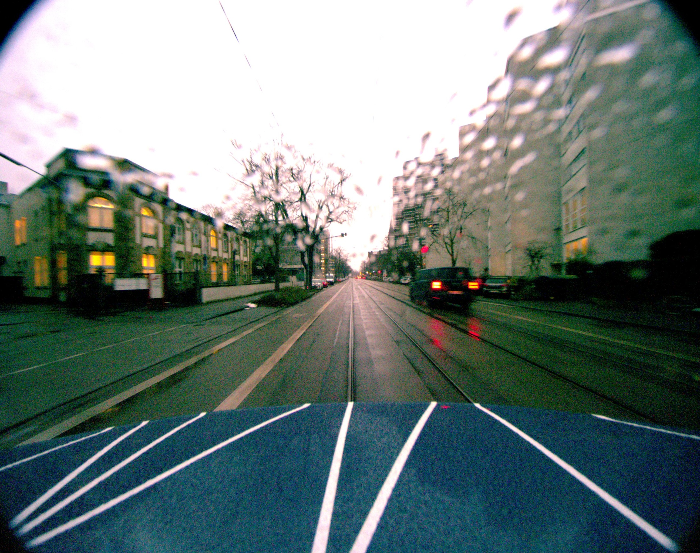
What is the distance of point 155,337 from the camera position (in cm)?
744

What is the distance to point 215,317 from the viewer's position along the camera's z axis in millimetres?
10956

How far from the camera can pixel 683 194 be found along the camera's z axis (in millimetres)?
15741

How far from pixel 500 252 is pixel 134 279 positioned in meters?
35.8

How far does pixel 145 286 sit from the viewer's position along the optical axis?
1427 cm

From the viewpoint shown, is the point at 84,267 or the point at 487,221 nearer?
the point at 84,267

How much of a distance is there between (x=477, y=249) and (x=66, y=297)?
45.2 metres

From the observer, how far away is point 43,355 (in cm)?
572

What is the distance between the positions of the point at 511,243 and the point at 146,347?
103ft

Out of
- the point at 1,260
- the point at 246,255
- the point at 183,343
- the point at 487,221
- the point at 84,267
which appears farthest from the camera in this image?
the point at 487,221

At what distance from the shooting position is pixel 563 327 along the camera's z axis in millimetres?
7878

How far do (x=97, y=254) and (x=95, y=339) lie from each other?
1327cm

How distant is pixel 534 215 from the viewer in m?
25.1

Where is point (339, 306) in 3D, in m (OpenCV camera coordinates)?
(-0.68, 1.57, 14.11)

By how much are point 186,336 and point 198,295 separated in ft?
25.3

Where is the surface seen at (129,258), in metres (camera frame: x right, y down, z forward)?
(-14.77, -1.37, 16.34)

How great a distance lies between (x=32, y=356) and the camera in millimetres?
5637

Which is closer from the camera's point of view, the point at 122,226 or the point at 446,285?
the point at 446,285

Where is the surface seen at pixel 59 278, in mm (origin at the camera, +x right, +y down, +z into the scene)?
(-19498, -72, 16430)

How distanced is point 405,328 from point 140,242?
19.6 meters

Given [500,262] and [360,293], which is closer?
[360,293]

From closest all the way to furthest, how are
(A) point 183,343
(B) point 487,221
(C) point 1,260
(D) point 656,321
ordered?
(A) point 183,343 < (D) point 656,321 < (C) point 1,260 < (B) point 487,221

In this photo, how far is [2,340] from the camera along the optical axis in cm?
686
